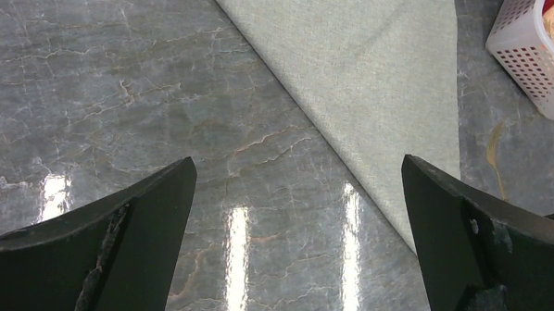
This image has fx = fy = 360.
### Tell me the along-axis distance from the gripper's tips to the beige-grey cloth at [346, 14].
0.296 meters

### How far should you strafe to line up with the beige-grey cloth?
right: 0.057 meters

